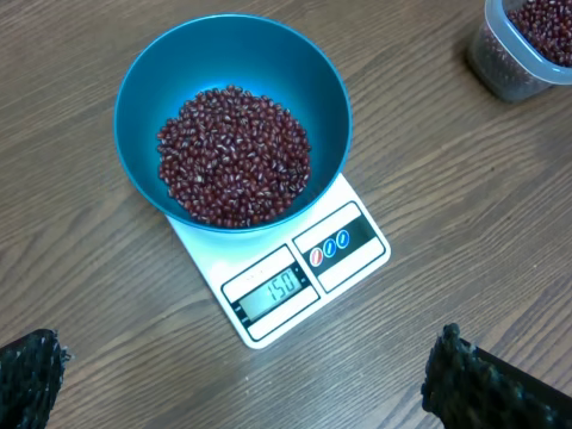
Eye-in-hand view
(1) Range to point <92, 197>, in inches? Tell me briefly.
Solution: The depth of point <92, 197> is 13.5 in.
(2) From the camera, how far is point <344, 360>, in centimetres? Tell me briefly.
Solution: Along the camera's viewing axis, point <344, 360> is 33.8 cm out.
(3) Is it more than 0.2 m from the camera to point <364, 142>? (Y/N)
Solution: Y
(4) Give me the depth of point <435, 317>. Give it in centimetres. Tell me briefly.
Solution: Point <435, 317> sits 35.9 cm from the camera.
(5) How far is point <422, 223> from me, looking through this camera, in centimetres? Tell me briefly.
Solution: The depth of point <422, 223> is 38.0 cm.
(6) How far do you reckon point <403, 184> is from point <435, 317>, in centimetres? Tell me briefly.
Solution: The Euclidean distance from point <403, 184> to point <435, 317> measures 12.7 cm.
